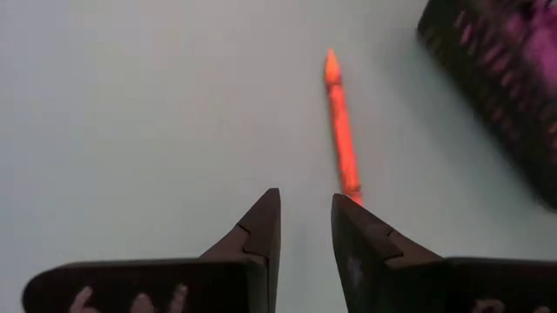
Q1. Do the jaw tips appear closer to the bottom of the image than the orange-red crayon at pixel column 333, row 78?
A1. Yes

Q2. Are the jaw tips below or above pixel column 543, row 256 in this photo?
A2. Above

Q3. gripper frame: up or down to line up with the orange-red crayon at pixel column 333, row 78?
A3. Up

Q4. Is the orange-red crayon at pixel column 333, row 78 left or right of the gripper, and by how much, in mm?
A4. Right 18 mm

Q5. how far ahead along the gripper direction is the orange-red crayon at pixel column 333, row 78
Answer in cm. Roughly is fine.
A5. Approximately 7 cm

